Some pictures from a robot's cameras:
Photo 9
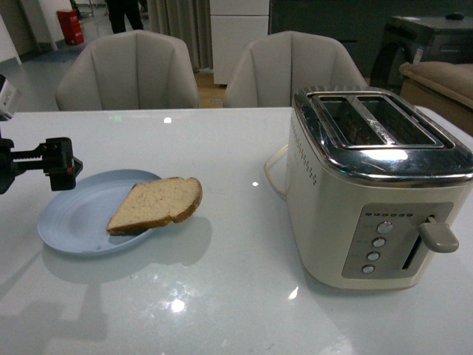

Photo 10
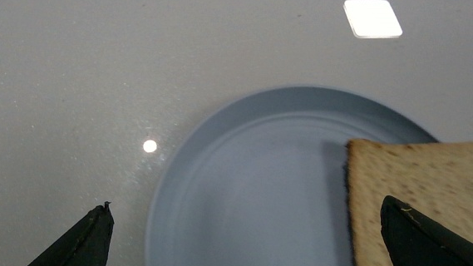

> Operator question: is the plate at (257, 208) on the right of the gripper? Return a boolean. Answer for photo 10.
true
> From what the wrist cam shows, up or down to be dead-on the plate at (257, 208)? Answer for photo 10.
down
